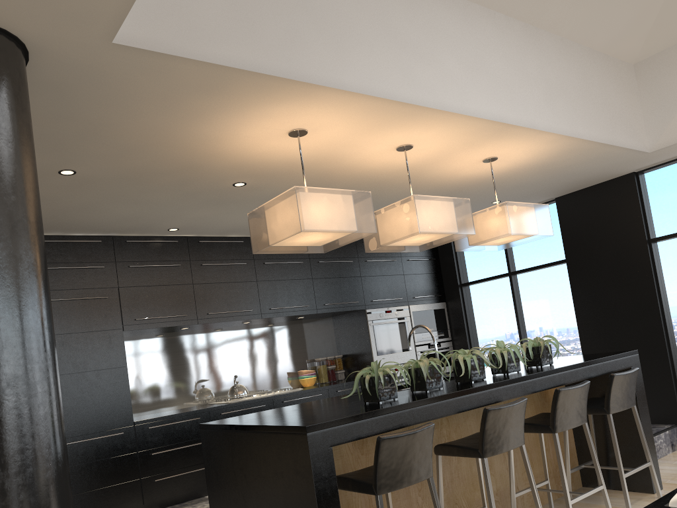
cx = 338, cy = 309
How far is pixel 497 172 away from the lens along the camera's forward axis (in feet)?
16.8

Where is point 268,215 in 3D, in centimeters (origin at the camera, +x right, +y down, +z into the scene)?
(-40, -55, 338)

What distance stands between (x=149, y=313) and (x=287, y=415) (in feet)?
8.67

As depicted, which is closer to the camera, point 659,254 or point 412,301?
point 659,254

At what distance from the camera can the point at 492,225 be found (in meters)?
4.39

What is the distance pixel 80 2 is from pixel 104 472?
3.98 metres

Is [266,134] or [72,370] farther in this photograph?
[72,370]

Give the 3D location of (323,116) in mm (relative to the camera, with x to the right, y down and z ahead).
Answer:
(-86, -1120, 3373)

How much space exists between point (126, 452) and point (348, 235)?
9.72ft

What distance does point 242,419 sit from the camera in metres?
3.41

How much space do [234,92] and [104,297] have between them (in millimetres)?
2932

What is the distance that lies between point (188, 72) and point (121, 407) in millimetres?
3383

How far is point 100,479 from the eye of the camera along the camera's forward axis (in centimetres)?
496

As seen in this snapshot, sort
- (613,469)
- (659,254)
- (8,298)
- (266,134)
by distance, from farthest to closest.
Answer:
(659,254), (613,469), (266,134), (8,298)

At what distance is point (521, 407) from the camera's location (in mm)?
3379

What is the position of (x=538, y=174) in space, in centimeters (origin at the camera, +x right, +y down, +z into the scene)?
(185, -125, 540)

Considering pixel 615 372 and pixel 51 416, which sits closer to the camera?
pixel 51 416

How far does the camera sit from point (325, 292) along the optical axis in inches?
263

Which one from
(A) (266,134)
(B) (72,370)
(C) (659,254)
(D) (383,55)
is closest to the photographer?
(D) (383,55)

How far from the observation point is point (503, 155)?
465 centimetres

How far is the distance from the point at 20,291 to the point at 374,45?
228cm

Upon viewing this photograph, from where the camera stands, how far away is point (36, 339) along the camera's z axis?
2100 millimetres

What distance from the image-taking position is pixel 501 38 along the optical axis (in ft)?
13.3
